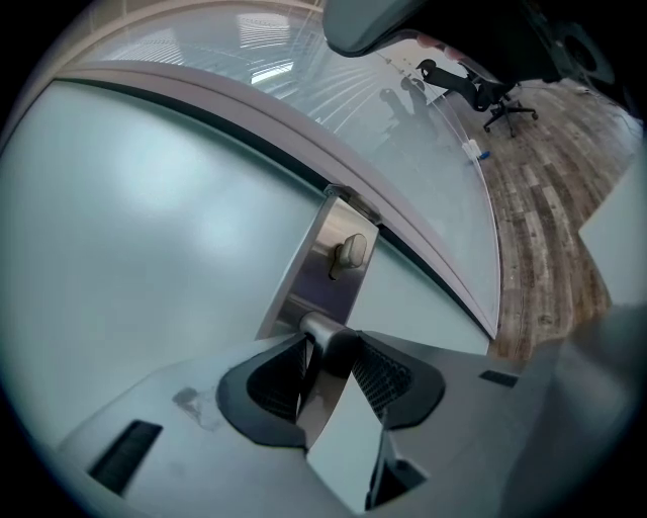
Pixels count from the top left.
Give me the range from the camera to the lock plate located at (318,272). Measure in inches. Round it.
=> Approximately 5 inches.
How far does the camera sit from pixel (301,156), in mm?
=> Approximately 159 millimetres.
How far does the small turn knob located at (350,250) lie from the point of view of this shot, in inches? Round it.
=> Approximately 5 inches.
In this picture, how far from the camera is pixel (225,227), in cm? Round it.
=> Approximately 15 centimetres.
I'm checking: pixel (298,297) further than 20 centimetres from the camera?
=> No.
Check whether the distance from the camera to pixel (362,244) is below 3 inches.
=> No.
